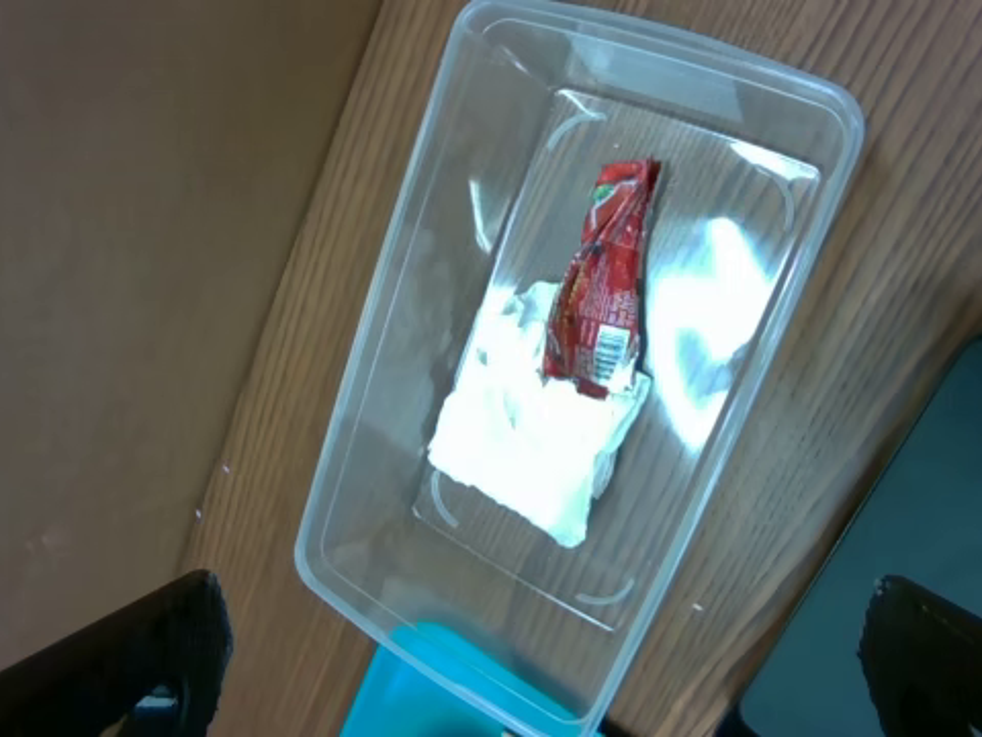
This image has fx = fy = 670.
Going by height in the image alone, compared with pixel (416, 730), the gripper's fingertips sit higher.
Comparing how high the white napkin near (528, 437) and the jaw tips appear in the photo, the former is higher.
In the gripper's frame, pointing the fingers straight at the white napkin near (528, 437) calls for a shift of 0.4 in left and 5.3 in down.
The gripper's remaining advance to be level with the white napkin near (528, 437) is 10.9 in.
